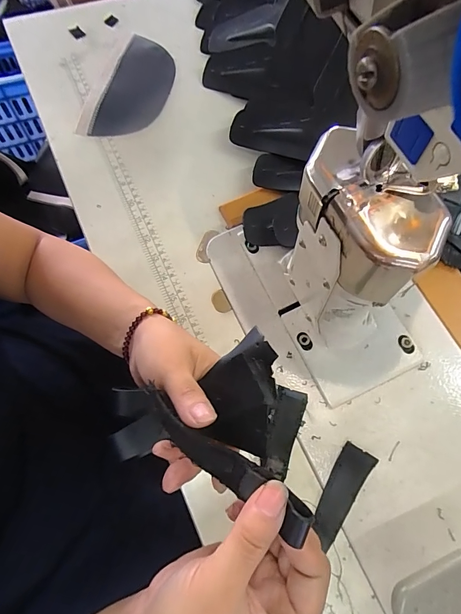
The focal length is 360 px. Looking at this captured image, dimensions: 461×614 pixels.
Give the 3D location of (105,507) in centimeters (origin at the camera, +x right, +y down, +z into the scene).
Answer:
(-13.5, 21.6, 39.3)

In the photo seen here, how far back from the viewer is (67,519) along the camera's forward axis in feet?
1.249

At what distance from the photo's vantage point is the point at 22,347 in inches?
18.18

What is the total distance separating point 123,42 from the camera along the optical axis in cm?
50.1

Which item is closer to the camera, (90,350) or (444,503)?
(444,503)

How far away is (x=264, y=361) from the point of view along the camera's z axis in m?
0.221

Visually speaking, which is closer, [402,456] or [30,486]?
[402,456]

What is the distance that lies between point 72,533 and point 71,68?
1.839 ft

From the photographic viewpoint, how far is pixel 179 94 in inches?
18.90

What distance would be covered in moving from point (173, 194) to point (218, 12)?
318 mm

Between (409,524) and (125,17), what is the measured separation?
698 millimetres

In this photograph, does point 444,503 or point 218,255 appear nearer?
point 444,503

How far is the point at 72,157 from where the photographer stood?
1.404 feet

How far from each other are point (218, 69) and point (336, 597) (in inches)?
22.85

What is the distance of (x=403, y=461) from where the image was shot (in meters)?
0.321

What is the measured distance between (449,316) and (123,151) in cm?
40.4

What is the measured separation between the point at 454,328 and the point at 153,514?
14.57 inches

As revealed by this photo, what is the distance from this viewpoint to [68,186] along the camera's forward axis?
0.414 m

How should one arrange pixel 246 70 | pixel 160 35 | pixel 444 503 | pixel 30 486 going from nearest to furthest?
pixel 444 503, pixel 30 486, pixel 246 70, pixel 160 35

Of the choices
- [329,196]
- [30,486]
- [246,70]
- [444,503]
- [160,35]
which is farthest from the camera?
[160,35]

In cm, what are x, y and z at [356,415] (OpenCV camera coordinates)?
(11.6, 10.0, 33.5)

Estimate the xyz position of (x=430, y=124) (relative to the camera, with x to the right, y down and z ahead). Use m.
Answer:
(0.055, -0.051, 0.101)

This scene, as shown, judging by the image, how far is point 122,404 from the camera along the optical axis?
24.0 cm
